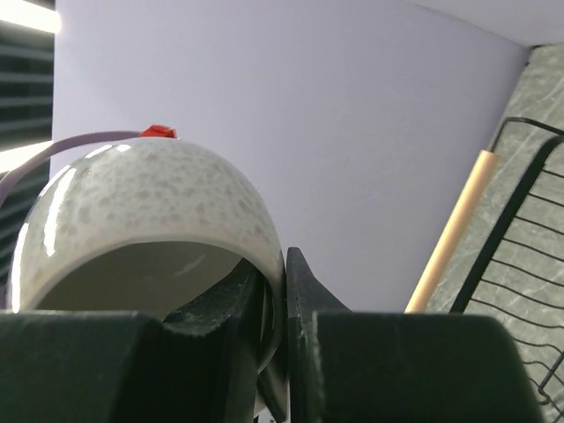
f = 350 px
1. What's the as-the-crow-flies distance from the point at (206, 77) to the point at (410, 176) (millimetres)?
469mm
2. When you look at this photo, can you tell me which of the two, the point at (542, 248) or the point at (410, 176), is positioned farther away from the camera that took it?
The point at (410, 176), it's more distant.
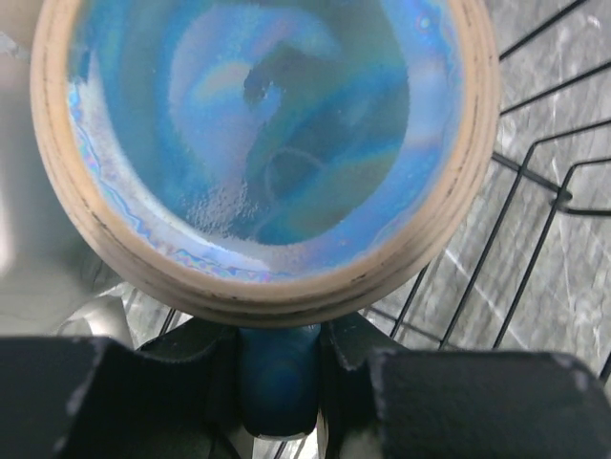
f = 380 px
3. What's the as-the-crow-flies distance from the point at (591, 110) to the point at (228, 42) (millimetres)?
240mm
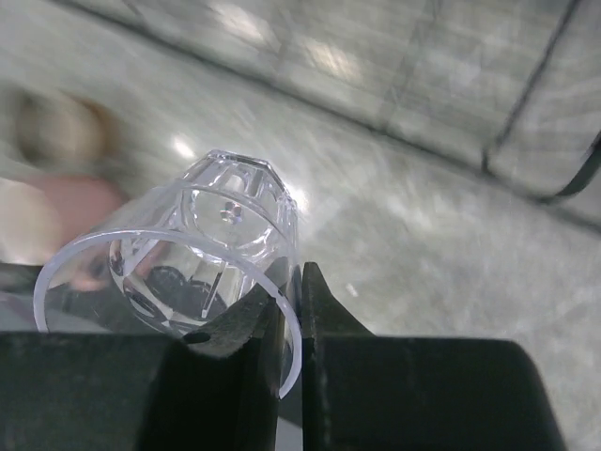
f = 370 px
4. What's the as-the-crow-flies distance from the point at (132, 130) to the point at (536, 224) (millimetres)?
434mm
